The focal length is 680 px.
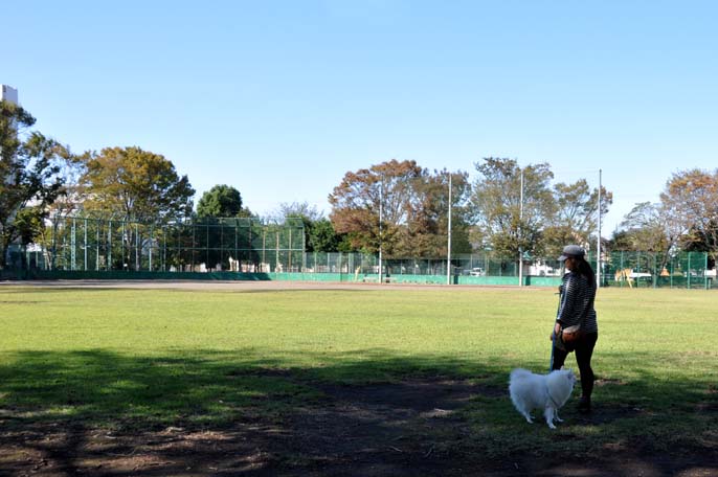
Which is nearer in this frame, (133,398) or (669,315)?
(133,398)

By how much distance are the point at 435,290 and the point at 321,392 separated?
3899 cm

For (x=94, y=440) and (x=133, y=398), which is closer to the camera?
(x=94, y=440)

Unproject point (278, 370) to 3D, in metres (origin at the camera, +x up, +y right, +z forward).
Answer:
(-2.00, -1.21, 10.34)

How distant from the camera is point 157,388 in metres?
8.67

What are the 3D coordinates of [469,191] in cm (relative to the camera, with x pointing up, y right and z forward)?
(495, 1174, 7269)

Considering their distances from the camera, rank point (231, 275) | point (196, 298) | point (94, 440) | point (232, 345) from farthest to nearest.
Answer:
point (231, 275) > point (196, 298) > point (232, 345) > point (94, 440)

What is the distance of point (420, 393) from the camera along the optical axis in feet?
29.0

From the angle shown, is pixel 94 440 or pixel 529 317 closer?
pixel 94 440

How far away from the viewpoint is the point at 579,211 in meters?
66.1

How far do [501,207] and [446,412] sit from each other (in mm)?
58516

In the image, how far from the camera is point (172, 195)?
7125 cm

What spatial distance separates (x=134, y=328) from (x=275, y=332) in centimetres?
336

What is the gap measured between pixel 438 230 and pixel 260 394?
208 feet

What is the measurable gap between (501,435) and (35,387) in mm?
5878

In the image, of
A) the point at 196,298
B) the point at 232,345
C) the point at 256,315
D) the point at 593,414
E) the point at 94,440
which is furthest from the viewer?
the point at 196,298

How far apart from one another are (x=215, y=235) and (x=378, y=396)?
6753cm

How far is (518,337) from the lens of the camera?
15.1 m

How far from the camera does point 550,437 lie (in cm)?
666

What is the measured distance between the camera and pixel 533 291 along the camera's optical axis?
47.8 metres

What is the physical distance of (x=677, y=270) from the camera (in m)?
57.8

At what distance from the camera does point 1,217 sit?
4984cm

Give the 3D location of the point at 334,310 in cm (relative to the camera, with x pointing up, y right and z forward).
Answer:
(-246, -84, 2344)
